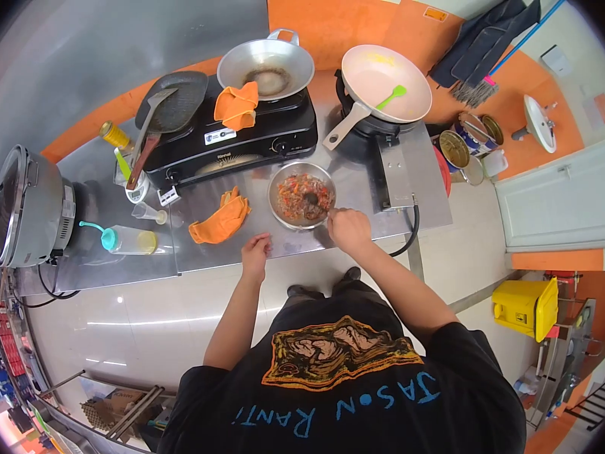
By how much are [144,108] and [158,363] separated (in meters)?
2.137

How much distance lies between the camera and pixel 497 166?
1627mm

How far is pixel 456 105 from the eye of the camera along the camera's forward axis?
1270 mm

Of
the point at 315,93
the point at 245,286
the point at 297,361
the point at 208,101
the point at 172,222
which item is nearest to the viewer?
the point at 297,361

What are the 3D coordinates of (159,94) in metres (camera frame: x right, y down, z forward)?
(-0.472, -0.445, 0.578)

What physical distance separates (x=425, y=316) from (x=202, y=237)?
2.132 ft

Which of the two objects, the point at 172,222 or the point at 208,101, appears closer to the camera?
the point at 208,101

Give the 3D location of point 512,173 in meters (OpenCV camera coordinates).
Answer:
(2.070, -0.551, 1.554)

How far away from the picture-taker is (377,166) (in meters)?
0.799

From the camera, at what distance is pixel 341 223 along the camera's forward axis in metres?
0.493

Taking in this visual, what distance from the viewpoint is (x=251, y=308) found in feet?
1.705

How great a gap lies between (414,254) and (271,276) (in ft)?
3.548

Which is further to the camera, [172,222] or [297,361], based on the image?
[172,222]

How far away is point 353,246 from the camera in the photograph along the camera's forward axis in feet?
1.572

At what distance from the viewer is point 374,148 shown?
2.615 feet

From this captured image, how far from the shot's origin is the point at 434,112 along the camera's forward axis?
1.478 metres

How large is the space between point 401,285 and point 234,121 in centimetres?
52.6

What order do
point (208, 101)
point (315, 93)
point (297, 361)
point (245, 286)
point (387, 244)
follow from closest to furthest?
point (297, 361) < point (245, 286) < point (208, 101) < point (315, 93) < point (387, 244)

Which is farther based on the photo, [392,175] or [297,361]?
[392,175]

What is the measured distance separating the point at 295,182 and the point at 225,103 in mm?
320

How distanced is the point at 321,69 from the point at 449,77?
2.095 feet

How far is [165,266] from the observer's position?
0.683 metres

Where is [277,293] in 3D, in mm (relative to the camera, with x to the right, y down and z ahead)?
(-170, 453, 1537)
